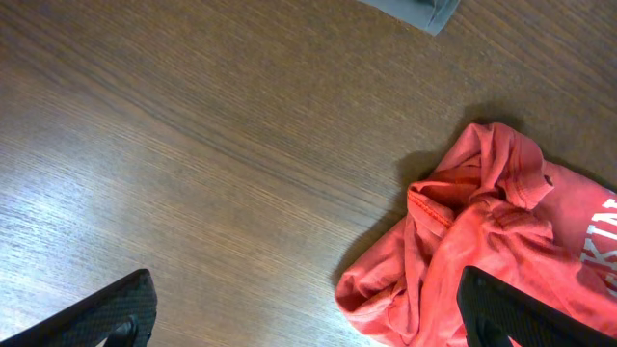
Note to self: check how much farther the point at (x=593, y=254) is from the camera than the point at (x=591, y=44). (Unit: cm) By about 4.0 centimetres.
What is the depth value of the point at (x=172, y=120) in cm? 23.7 centimetres or so.
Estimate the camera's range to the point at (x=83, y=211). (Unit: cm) 25.6 centimetres from the camera.
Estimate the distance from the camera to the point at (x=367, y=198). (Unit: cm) Approximately 26.1 centimetres.
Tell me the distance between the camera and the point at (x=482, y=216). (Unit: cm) The point at (x=482, y=216) sits about 22.6 centimetres away.
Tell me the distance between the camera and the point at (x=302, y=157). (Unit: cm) Depth: 24.9 centimetres.
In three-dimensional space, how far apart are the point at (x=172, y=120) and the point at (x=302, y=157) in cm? 10.3 centimetres or so.
